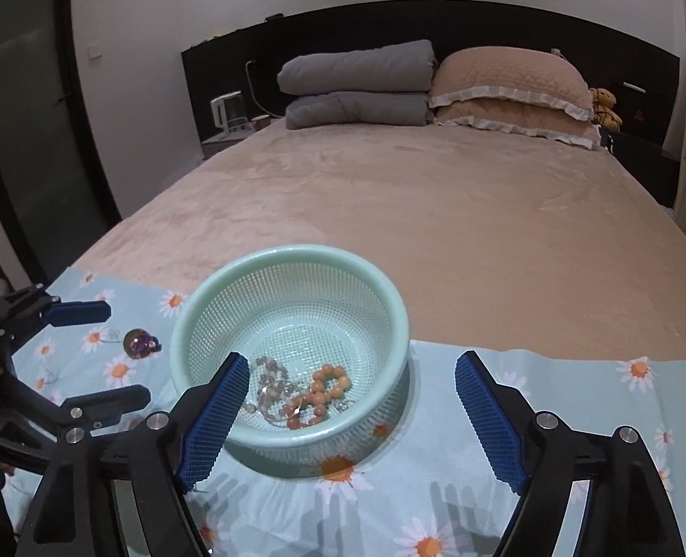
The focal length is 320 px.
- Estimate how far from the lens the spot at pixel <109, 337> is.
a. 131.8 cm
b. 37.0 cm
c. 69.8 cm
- b. 37.0 cm
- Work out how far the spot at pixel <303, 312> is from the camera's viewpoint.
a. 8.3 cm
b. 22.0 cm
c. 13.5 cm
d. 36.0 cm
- d. 36.0 cm
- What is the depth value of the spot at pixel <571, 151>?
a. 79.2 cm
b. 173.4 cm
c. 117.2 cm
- a. 79.2 cm
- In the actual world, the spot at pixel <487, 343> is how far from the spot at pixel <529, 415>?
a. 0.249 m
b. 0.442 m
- a. 0.249 m
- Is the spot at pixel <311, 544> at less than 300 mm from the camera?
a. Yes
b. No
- a. Yes
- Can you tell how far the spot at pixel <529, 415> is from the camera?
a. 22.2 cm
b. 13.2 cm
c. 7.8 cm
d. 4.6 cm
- c. 7.8 cm
